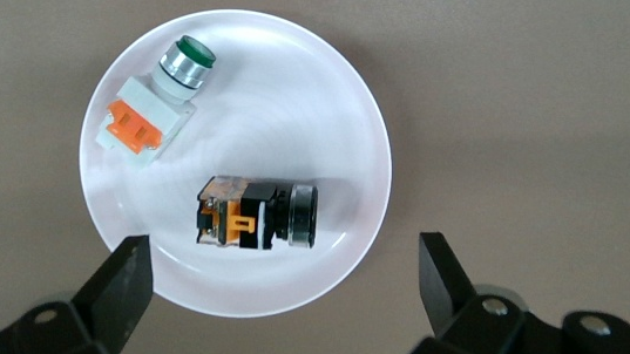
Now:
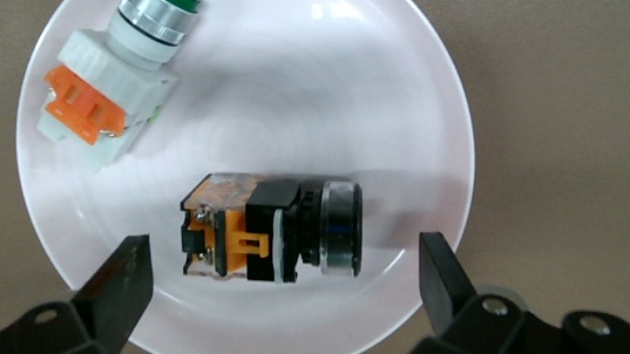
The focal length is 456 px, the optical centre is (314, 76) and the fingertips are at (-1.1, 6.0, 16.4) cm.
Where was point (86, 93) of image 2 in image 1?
[135, 119]
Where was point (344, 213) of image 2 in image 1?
[305, 206]
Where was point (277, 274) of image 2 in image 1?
[259, 244]
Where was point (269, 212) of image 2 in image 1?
[256, 203]
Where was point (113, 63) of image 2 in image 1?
[154, 100]
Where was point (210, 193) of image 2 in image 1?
[216, 190]
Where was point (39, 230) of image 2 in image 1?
[91, 210]
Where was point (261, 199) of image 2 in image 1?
[250, 195]
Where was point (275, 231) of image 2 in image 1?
[259, 216]
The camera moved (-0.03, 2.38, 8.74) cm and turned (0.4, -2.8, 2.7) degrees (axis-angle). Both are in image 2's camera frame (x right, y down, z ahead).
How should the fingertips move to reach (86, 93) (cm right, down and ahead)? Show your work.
Match in image 1: (135, 119)
Lens distortion: small
With the camera's turn undone = (135, 119) rotated by (-0.4, 2.8, -2.7) degrees = (162, 129)
Disparity in x = 162 - 86 = 76 px
Pixels from centre = 162 - 314 = -152 px
Depth = (focal length · move right - pixels from centre · move ahead) / disparity = (456 · (-0.03) - (-152) · 8.74) / 76 = (-13.68 - (-1328.48)) / 76 = 1314.8 / 76 = 17.3 cm
Right of the camera = (x - centre x) · depth / focal length = (86 - 314) · 17.3 / 456 = -8.7 cm
Down from the camera = (y - centre y) · depth / focal length = (93 - 76) · 17.3 / 456 = 0.6 cm
From the fingertips = (right, down, depth) - fingertips = (-8.7, 0.6, 17.3) - (-1.1, 6.0, 16.4) = (-7.6, -5.4, 0.9) cm
Would the fingertips close on that exact spot? no
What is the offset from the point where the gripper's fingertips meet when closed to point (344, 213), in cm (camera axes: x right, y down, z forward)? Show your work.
Match in image 1: (305, 206)
Lens distortion: small, but the point shifts too little to triangulate reliably
Depth by eye ≈ 16.6 cm
Right of the camera = (x - centre x) · depth / focal length = (344 - 314) · 16.6 / 456 = 1.1 cm
Down from the camera = (y - centre y) · depth / focal length = (213 - 76) · 16.6 / 456 = 5.0 cm
From the fingertips = (right, down, depth) - fingertips = (1.1, 5.0, 16.6) - (-1.1, 6.0, 16.4) = (2.2, -1.0, 0.2) cm
Would the fingertips close on that exact spot? maybe
